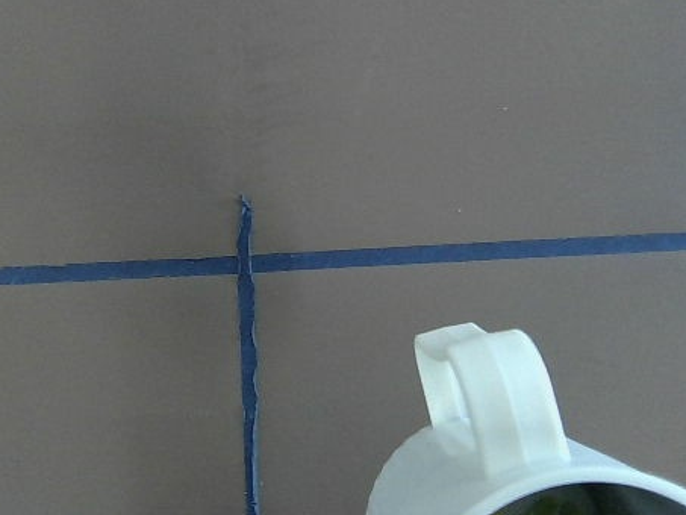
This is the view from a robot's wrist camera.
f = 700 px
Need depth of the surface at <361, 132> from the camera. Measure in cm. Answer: 38.9 cm.
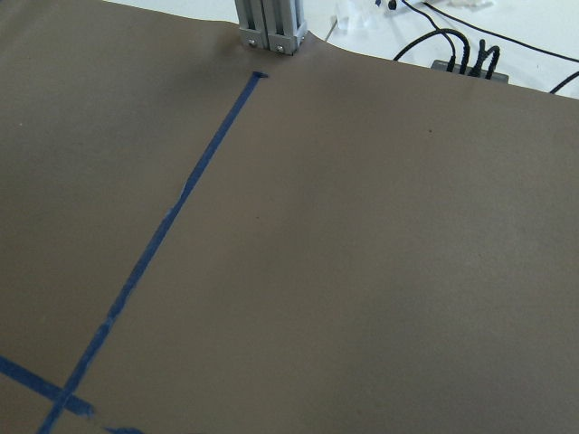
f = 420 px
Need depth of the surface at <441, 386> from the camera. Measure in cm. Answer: 28.3 cm.
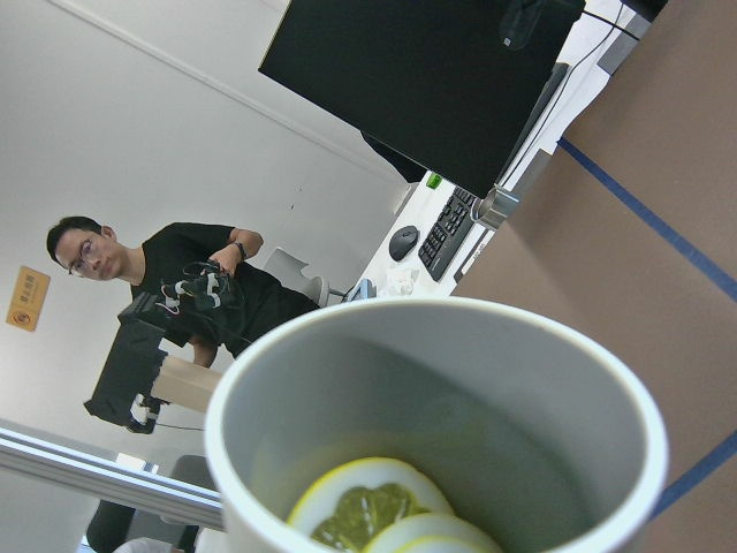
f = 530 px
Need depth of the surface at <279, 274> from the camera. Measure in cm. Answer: 214.0 cm.
